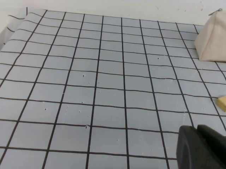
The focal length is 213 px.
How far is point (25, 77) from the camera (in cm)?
36.0
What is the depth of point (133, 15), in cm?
57.8
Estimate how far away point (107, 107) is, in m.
0.33
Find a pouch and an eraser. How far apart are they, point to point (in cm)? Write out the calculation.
Pouch: at (212, 42), depth ~ 42.3 cm
Eraser: at (221, 103), depth ~ 34.8 cm
Offset across the image ~ 11.6 cm
Depth offset = 42.3 - 34.8 = 7.5 cm
Straight-line distance = sqrt(offset across the image**2 + depth offset**2) = sqrt(11.6**2 + 7.5**2) = 13.8 cm
